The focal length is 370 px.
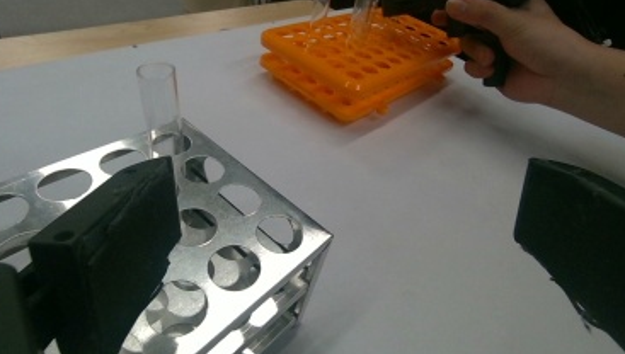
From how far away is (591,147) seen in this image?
422 mm

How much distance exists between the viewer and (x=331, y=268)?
0.23 metres

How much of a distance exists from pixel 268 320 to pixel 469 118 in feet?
1.15

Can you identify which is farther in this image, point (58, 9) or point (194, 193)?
point (58, 9)

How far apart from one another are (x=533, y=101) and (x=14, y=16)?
7.264 ft

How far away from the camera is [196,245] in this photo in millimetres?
146

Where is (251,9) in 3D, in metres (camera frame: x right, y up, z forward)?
(-0.098, 0.269, 0.584)

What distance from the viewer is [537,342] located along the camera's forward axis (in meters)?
0.22

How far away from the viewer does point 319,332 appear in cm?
19.7

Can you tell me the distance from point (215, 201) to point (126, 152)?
0.167 feet

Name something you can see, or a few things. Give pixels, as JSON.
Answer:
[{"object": "single empty glass tube", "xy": [159, 97]}]

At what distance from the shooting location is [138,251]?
0.07 metres

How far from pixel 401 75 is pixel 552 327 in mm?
241

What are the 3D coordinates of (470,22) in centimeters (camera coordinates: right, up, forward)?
(14.8, 14.4, 34.3)

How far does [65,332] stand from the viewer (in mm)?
62

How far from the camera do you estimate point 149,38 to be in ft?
1.44

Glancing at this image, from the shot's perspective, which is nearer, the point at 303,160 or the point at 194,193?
the point at 194,193

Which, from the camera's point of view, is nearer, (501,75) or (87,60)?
(87,60)
